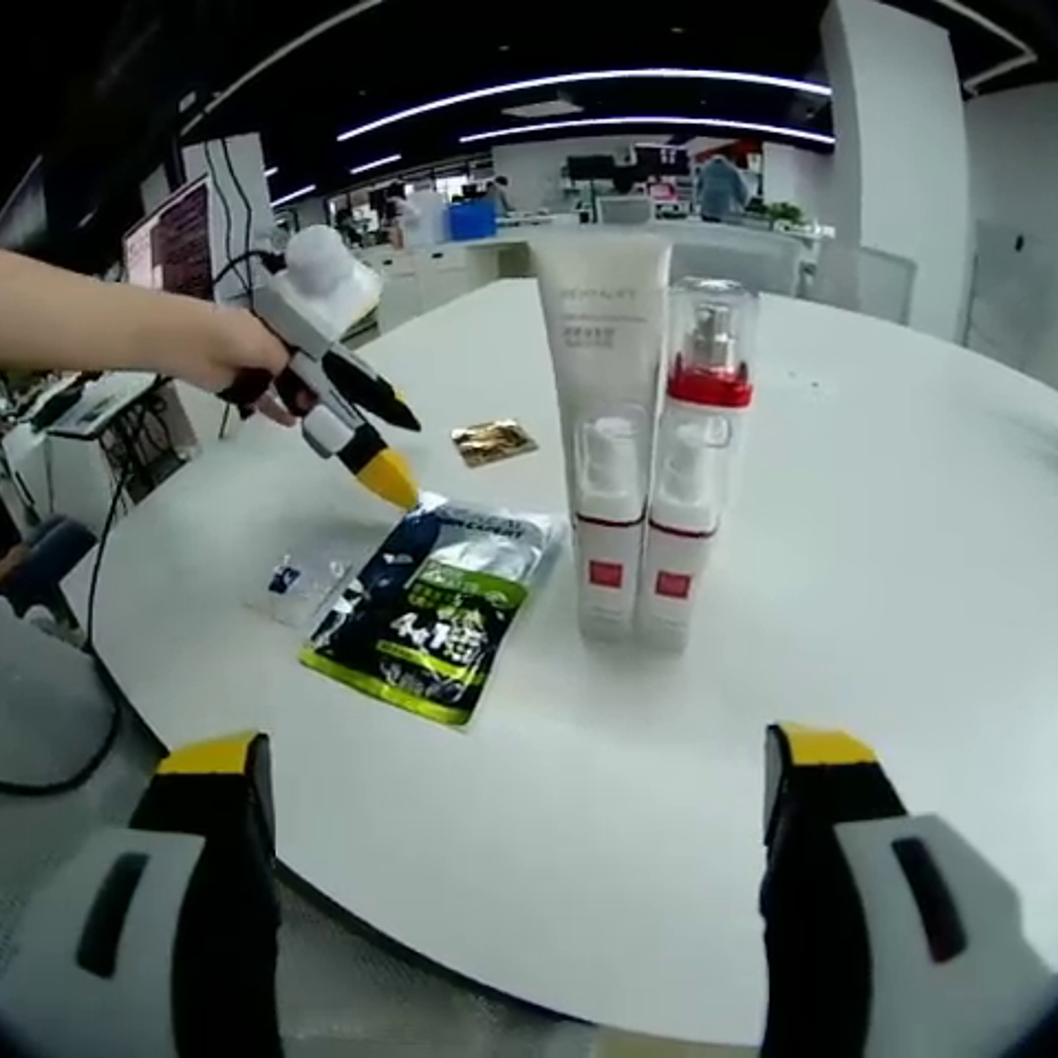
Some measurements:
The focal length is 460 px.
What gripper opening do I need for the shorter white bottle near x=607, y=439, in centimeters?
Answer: 2.7 cm
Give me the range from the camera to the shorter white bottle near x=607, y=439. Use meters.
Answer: 0.167 m
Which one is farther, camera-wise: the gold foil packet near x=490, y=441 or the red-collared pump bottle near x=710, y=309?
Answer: The gold foil packet
